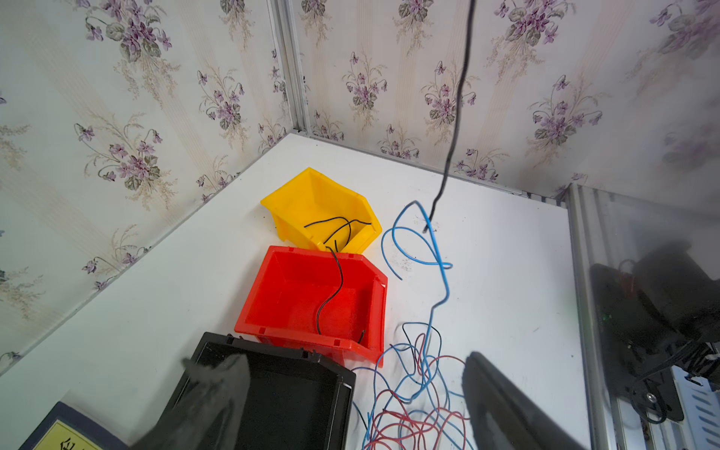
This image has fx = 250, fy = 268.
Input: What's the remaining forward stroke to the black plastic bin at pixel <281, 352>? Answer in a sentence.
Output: Measured along the approach axis, the fingertips are short of the black plastic bin at pixel <281, 352> by 0.127 m.
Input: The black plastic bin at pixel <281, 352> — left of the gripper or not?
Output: yes
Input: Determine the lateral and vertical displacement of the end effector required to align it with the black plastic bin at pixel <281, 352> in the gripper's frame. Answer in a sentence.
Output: To center the black plastic bin at pixel <281, 352> on the tool axis, the gripper moves 0.082 m to the left and 0.160 m down.
